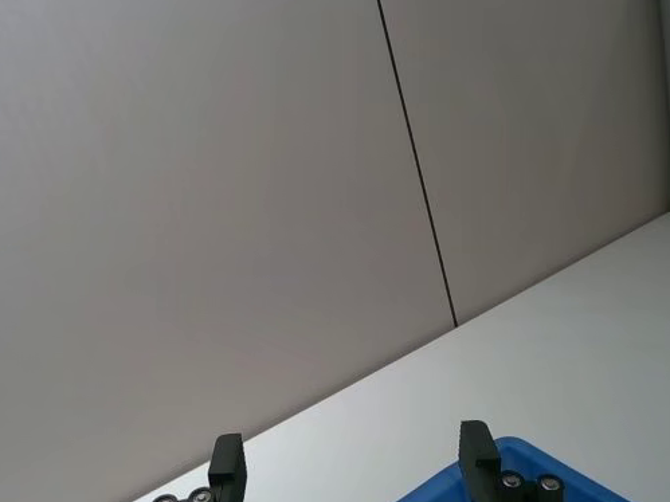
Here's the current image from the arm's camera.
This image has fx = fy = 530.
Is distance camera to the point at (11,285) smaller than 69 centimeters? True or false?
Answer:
true
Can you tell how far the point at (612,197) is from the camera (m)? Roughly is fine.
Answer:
Maybe 0.76 meters.
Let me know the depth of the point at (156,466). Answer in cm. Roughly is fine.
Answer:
It's roughly 49 centimeters from the lens.
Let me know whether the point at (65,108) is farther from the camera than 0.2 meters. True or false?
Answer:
true
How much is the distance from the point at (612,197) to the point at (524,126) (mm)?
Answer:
Around 202 millimeters.
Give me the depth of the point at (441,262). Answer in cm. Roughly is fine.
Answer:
Approximately 63 centimeters.
